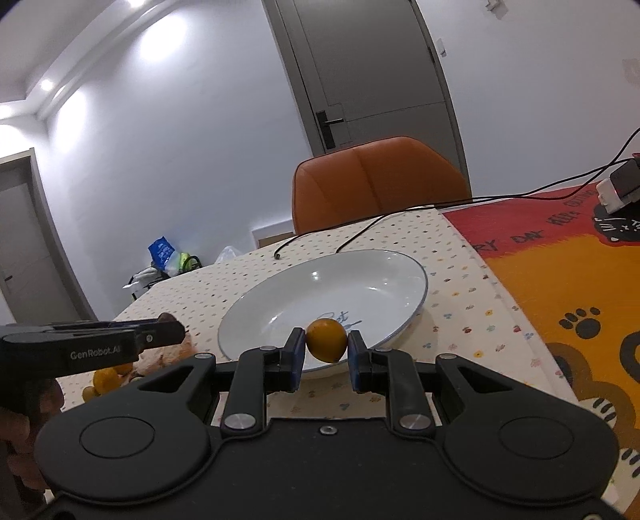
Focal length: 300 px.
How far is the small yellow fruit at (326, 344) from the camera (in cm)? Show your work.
Actual span ≈ 2.1 cm
Opposite edges: (326, 318), (326, 362)
Apparent span = 362 - 318 = 44 px
Distance from the camera = focal length · actual span / apparent span = 300 · 2.1 / 44 = 14.3 cm
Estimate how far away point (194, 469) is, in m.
0.039
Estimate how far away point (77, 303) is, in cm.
208.6
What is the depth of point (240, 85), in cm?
157.3
